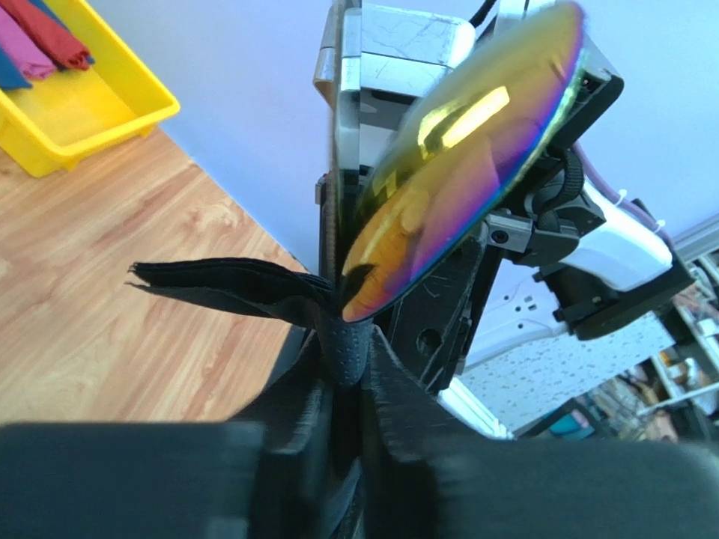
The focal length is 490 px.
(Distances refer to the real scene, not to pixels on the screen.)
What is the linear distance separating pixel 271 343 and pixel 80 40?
486mm

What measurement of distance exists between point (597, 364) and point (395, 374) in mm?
2813

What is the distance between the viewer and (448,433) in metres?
0.07

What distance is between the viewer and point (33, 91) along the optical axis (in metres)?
0.57

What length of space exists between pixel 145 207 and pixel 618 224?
0.53m

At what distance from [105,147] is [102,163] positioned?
0.03 m

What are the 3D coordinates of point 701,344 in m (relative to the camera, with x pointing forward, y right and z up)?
(4.080, 2.858, -0.632)

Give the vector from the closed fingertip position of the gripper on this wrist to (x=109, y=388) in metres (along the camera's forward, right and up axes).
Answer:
(0.307, -0.235, -0.093)

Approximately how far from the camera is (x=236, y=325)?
62.7cm

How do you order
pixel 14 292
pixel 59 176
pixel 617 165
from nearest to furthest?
pixel 14 292, pixel 59 176, pixel 617 165

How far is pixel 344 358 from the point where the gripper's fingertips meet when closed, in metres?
0.04

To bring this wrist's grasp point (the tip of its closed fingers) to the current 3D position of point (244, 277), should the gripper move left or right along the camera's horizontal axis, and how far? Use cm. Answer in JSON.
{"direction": "left", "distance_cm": 2.5}

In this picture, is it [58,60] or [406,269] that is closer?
[406,269]

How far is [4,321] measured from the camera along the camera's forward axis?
0.41 meters

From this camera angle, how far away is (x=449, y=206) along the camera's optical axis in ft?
0.28

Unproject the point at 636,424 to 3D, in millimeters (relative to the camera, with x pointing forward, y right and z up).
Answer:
(3709, 2108, -1182)

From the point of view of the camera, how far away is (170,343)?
53.5 centimetres

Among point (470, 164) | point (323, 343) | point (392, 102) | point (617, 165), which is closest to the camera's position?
point (470, 164)

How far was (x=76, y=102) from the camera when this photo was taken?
24.06 inches

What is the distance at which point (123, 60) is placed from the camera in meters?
0.65

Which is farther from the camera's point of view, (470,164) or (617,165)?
(617,165)

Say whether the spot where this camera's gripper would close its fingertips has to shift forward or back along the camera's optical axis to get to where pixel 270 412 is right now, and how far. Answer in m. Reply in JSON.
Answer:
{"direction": "back", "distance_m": 0.067}

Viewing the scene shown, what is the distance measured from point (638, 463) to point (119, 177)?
0.67 metres

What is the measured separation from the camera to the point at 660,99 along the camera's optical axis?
66.1 centimetres

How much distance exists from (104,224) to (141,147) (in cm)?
16.3

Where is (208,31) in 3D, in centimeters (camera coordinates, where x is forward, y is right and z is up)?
(68.5, -21.5, 33.8)

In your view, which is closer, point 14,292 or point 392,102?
point 392,102
